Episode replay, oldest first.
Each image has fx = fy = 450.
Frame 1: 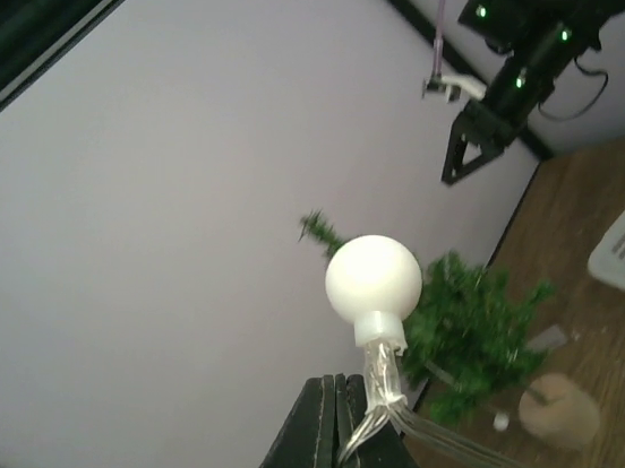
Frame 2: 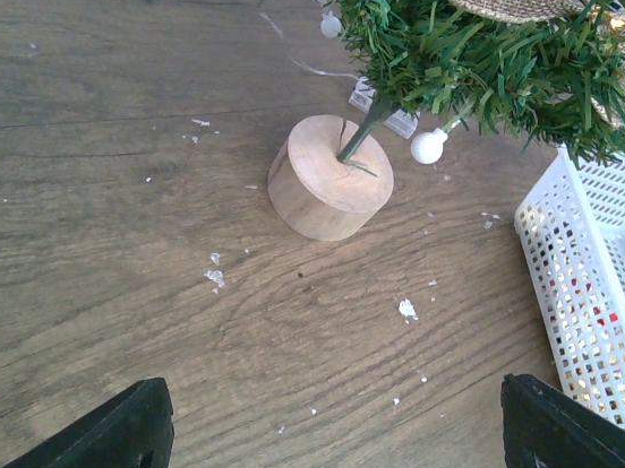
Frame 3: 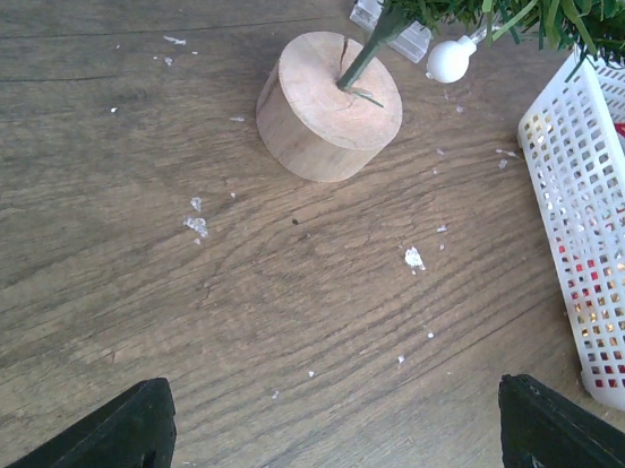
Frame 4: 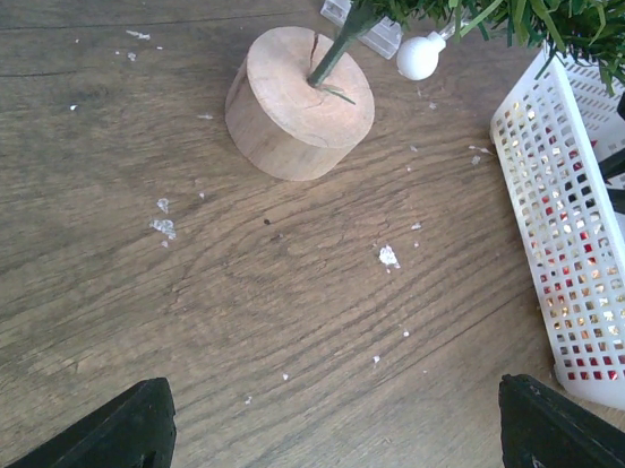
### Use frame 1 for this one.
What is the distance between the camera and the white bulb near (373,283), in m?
0.101 m

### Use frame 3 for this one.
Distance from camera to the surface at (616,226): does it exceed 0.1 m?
yes

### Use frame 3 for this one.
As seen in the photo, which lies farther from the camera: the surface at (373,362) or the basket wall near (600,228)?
the basket wall near (600,228)

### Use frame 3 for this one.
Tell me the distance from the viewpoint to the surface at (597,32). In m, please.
0.178 m

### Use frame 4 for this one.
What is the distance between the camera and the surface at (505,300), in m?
0.379 m

